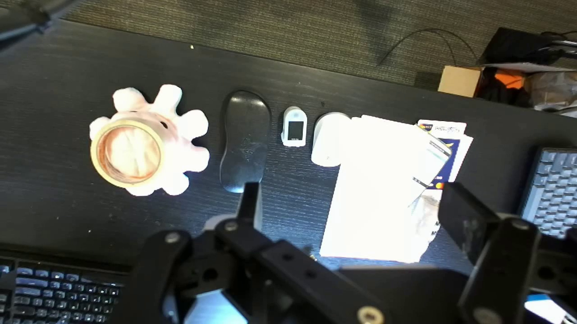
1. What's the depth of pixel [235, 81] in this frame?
51.8 cm.
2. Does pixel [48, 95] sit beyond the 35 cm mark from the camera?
Yep.
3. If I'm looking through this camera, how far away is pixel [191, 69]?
50.4 cm.
